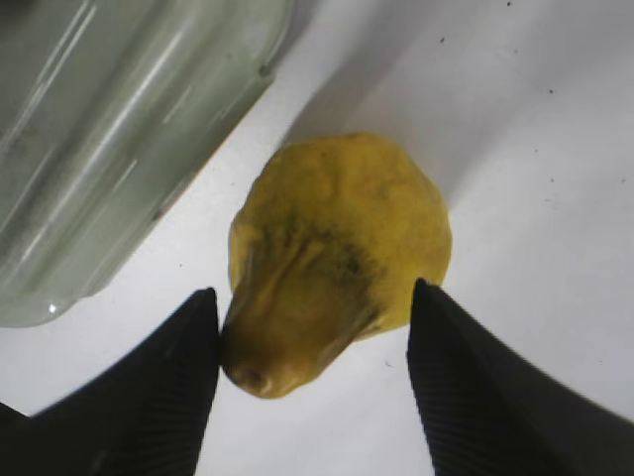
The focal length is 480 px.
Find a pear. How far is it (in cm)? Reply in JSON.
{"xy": [333, 259], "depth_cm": 12.3}
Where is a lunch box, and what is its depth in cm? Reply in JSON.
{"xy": [110, 129], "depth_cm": 11.7}
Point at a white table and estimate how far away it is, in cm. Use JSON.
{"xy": [535, 119], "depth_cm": 17.0}
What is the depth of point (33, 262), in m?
0.13
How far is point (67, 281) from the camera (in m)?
0.14
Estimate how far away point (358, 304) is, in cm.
12.6
